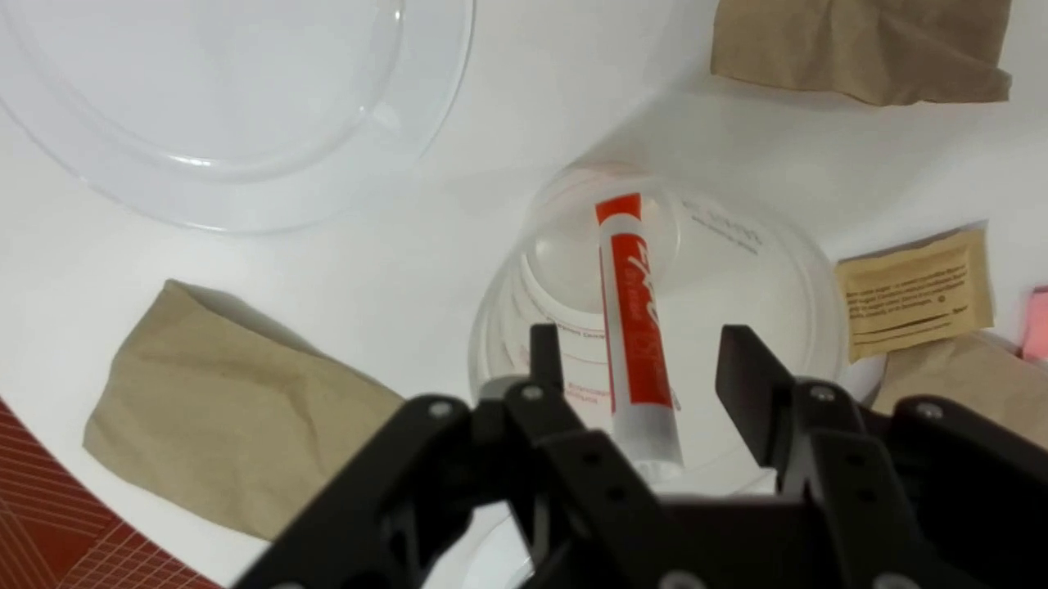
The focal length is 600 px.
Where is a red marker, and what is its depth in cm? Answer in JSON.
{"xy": [632, 311], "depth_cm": 19.1}
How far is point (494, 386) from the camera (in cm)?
14.1
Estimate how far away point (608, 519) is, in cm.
8.2
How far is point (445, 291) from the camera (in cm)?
25.2
